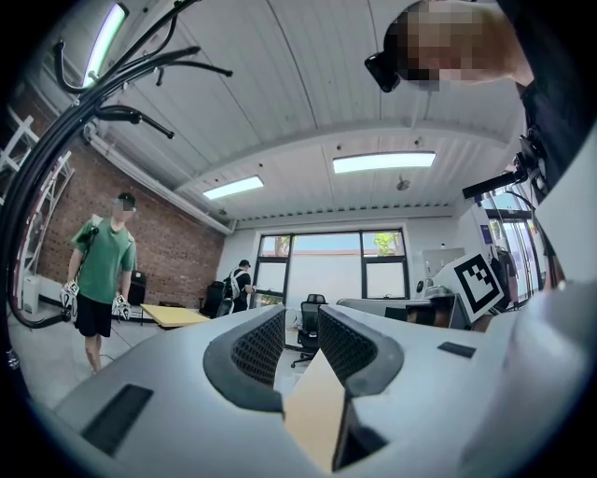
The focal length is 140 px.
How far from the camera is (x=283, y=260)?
3395 millimetres

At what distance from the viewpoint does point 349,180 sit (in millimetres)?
2126

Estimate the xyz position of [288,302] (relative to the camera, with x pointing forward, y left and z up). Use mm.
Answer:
(2998, 259, -1477)

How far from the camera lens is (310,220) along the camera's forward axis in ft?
10.337

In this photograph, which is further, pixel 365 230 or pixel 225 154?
pixel 365 230

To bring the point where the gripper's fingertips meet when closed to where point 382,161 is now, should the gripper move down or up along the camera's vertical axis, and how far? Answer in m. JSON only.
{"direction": "up", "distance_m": 0.878}

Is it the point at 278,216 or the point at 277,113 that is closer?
the point at 277,113

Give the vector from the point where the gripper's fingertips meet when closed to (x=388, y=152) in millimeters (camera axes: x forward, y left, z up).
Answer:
(1103, -917, 942)

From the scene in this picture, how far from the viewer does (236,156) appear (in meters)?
1.731

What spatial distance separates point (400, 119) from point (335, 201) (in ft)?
5.768

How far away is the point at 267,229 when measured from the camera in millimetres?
3574

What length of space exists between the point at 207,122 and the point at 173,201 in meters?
1.900

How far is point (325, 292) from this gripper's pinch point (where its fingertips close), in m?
3.002

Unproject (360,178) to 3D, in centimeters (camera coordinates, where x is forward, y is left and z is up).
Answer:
(205.5, -95.6, 93.0)

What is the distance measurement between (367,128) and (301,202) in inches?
72.73

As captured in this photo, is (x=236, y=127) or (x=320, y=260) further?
(x=320, y=260)

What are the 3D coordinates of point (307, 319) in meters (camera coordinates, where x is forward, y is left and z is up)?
(2.177, -0.119, -1.388)

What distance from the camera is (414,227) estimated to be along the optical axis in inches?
96.50

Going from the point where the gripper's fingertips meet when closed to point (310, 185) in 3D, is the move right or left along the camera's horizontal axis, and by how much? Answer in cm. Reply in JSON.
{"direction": "right", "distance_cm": 16.2}

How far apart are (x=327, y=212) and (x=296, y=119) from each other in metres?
2.052

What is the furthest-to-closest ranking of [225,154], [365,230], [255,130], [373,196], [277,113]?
[365,230] → [373,196] → [225,154] → [255,130] → [277,113]

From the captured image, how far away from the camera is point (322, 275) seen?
9.867 feet

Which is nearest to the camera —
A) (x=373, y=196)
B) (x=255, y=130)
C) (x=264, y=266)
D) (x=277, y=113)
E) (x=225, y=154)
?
(x=277, y=113)

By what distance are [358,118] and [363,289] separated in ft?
9.252

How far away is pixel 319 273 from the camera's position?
3.052 m

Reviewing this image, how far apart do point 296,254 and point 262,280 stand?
3.527 ft

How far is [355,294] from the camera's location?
263.1 centimetres
